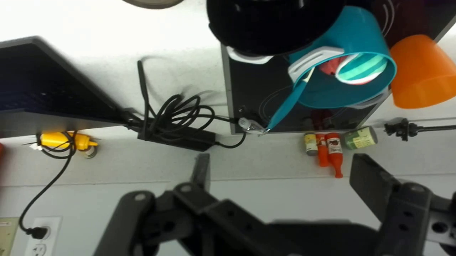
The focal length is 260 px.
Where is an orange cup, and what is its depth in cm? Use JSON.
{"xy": [421, 72], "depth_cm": 31.5}
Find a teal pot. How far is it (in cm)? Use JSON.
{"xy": [357, 35], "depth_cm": 27.0}
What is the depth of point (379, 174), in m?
0.129
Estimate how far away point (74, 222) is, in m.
0.636
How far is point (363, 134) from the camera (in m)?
0.609
